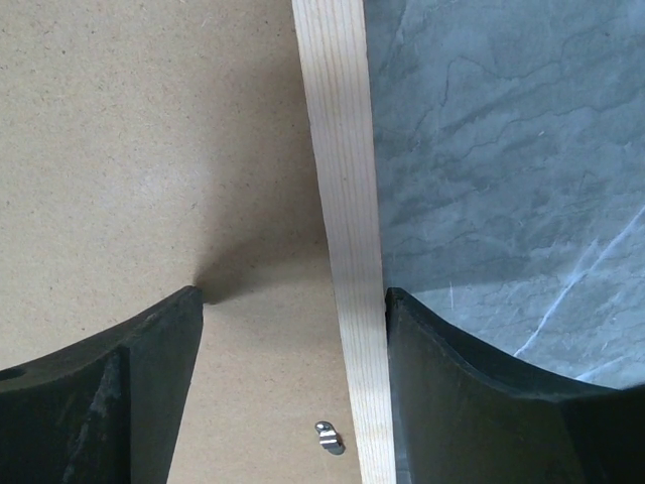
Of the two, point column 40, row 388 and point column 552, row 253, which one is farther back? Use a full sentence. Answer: Comparing point column 40, row 388 with point column 552, row 253, the object at greater depth is point column 552, row 253.
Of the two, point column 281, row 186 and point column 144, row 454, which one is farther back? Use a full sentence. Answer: Comparing point column 281, row 186 with point column 144, row 454, the object at greater depth is point column 281, row 186.
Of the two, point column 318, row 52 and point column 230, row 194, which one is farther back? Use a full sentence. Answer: Comparing point column 318, row 52 with point column 230, row 194, the object at greater depth is point column 230, row 194.
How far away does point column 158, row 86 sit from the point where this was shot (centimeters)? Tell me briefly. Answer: The scene depth at point column 158, row 86 is 11.5 cm.
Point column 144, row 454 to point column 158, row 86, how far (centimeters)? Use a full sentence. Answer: From point column 144, row 454 to point column 158, row 86 it is 9.2 cm.
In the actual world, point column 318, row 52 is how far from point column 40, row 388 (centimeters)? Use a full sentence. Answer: The 3D distance between point column 318, row 52 and point column 40, row 388 comes to 9.2 cm.
